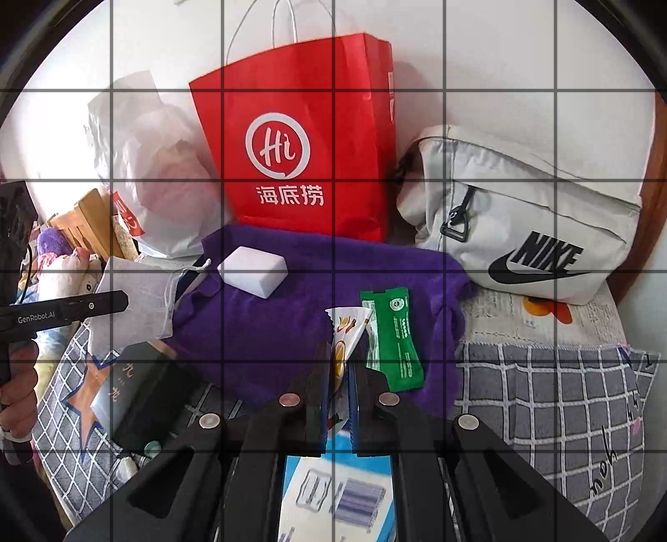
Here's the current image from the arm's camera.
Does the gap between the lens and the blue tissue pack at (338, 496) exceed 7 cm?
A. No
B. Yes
B. Yes
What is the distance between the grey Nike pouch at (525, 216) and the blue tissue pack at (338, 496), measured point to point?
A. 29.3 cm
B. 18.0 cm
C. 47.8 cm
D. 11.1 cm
A. 29.3 cm
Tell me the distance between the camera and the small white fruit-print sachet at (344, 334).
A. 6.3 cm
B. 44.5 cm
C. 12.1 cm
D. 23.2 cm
C. 12.1 cm
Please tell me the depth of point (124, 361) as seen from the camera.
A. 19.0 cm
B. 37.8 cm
A. 19.0 cm
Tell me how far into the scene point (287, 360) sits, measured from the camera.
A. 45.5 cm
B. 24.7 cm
B. 24.7 cm
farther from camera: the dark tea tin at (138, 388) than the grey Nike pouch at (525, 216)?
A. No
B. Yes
A. No
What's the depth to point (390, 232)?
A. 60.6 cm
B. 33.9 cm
B. 33.9 cm
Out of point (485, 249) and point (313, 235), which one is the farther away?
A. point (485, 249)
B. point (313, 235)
B. point (313, 235)
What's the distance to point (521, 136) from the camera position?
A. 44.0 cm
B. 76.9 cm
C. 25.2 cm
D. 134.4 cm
C. 25.2 cm
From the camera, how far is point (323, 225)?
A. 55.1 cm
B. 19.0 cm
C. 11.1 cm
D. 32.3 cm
D. 32.3 cm
